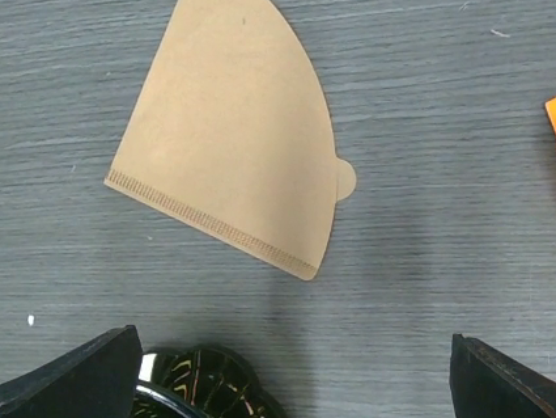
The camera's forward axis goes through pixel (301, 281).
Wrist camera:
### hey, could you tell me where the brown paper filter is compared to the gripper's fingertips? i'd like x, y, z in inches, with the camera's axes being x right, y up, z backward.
(-1.3, 2.9, -4.7)

